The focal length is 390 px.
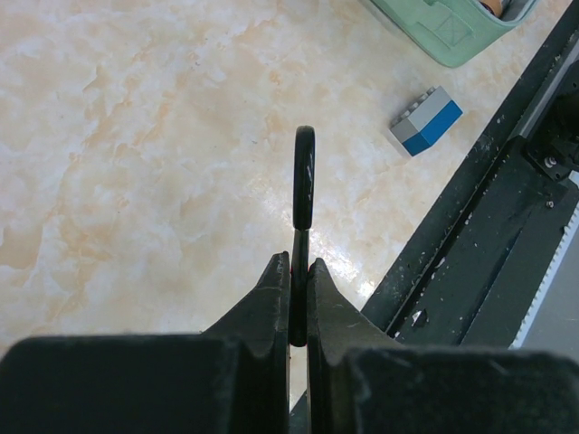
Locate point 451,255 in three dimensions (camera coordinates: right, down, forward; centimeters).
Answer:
(17.0, 4.0, 40.4)

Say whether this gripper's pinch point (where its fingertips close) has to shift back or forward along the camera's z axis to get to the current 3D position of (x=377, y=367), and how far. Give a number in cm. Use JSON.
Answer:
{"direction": "back", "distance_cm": 11.7}

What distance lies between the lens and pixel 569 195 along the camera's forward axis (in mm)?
472

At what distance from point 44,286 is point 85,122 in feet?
0.431

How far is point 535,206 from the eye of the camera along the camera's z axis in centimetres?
45.1

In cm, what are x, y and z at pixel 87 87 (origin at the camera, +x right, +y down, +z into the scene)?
(-16.7, -10.7, 32.3)

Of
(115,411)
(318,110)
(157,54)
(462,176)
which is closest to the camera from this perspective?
(115,411)

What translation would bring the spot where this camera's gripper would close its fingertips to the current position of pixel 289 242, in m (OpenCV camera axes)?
(-0.003, 0.004, 0.204)

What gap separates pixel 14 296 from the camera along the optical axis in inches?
10.99

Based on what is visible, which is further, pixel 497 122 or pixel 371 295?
pixel 497 122

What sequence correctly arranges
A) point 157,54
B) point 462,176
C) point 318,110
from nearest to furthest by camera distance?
point 157,54 → point 318,110 → point 462,176

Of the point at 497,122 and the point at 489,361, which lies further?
the point at 497,122

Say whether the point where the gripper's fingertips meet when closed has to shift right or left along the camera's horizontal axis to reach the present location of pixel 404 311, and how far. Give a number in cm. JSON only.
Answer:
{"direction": "right", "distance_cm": 11.0}

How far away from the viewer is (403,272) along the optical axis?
0.390m

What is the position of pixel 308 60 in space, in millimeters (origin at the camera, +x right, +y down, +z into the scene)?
(19, -160, 398)

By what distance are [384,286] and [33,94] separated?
0.343 meters

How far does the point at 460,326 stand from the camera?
39.0cm

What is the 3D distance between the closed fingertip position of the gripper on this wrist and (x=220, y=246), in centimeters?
19.4

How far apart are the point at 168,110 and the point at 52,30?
0.365 feet

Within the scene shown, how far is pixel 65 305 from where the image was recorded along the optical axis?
0.944 ft

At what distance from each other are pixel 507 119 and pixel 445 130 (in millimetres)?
150

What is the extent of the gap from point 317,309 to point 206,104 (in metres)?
0.300

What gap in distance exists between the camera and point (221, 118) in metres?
0.355

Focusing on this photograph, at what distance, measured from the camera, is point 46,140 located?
0.305 m

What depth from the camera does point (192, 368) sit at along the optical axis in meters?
0.032

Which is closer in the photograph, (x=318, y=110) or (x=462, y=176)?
(x=318, y=110)

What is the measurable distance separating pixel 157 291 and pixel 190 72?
0.640 ft
